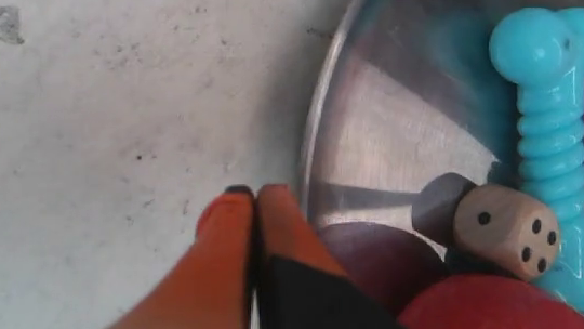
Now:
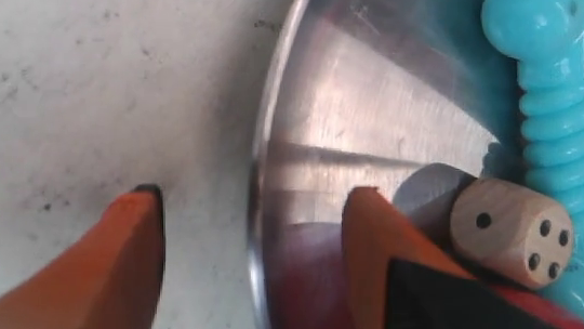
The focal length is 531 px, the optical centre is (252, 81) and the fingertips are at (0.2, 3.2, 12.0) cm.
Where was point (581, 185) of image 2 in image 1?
[567, 197]
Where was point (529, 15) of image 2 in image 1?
[530, 47]
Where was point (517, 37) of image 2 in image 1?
[519, 65]
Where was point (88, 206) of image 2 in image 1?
[169, 161]
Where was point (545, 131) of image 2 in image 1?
[538, 149]
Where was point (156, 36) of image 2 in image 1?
[232, 30]
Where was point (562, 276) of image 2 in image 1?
[549, 272]
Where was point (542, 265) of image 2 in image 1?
[533, 258]
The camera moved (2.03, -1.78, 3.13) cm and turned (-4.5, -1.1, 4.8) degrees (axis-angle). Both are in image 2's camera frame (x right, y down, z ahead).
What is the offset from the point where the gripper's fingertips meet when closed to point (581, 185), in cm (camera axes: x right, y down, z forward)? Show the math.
In image 1: (567, 197)
Lens distortion: small
Without the rotation = (567, 197) rotated by (4.5, 1.1, -4.8) degrees = (584, 128)
Parallax in y = 128 - 185 = -57 px
Pixels from centre = 128 - 81 = 47 px
Depth = (focal length · move down - pixels from centre · move ahead) / parallax = (531 · (-1.78) - 47 · 3.13) / (-57) = (-945.18 - 147.11) / (-57) = -1092.29 / (-57) = 19.2 cm
Right of the camera = (x - centre x) · depth / focal length = (581 - 252) · 19.2 / 531 = 11.9 cm
Down from the camera = (y - centre y) · depth / focal length = (185 - 81) · 19.2 / 531 = 3.8 cm
From the fingertips = (right, down, depth) - fingertips = (11.9, 3.8, 19.2) - (0.2, 3.2, 12.0) = (11.7, 0.6, 7.2) cm
Would the fingertips close on that exact spot? no
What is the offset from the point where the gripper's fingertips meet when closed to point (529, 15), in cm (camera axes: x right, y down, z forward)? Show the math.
In image 1: (530, 47)
Lens distortion: small
Without the rotation = (530, 47) rotated by (4.5, 1.1, -4.8) degrees = (540, -20)
Parallax in y = -20 - 15 = -35 px
Pixels from centre = -20 - 81 = -101 px
Depth = (focal length · move down - pixels from centre · move ahead) / parallax = (531 · (-1.78) - (-101) · 3.13) / (-35) = (-945.18 - (-316.13)) / (-35) = -629.05 / (-35) = 18.0 cm
Right of the camera = (x - centre x) · depth / focal length = (529 - 252) · 18.0 / 531 = 9.4 cm
Down from the camera = (y - centre y) · depth / focal length = (15 - 81) · 18.0 / 531 = -2.2 cm
From the fingertips = (right, down, depth) - fingertips = (9.4, -2.2, 18.0) - (0.2, 3.2, 12.0) = (9.2, -5.4, 6.0) cm
Would the fingertips close on that exact spot? no
